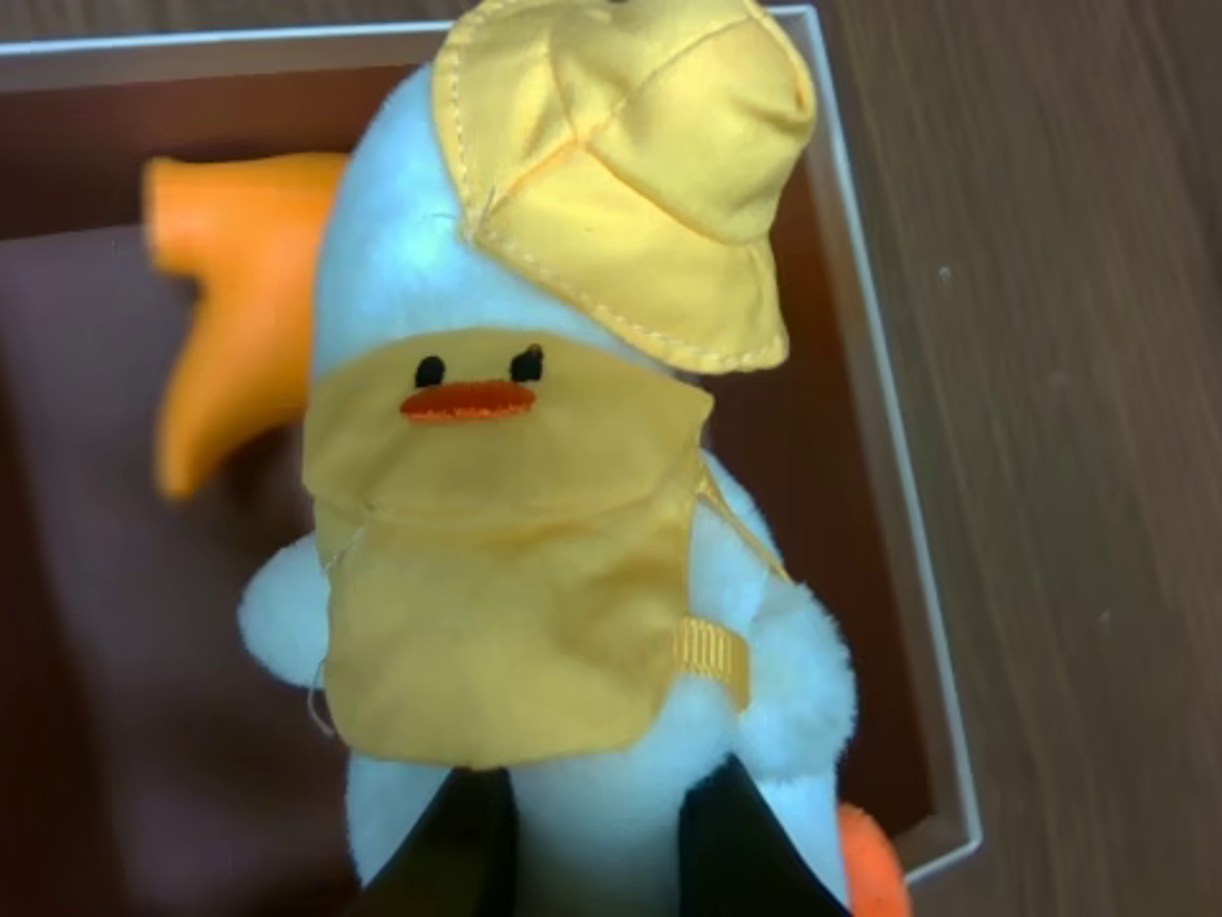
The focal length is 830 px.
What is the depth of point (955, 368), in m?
0.301
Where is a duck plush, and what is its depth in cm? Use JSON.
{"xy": [535, 607], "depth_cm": 7.3}
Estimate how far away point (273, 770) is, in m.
0.223
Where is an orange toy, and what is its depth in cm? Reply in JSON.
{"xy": [235, 217], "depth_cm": 17.6}
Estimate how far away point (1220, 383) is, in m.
0.343
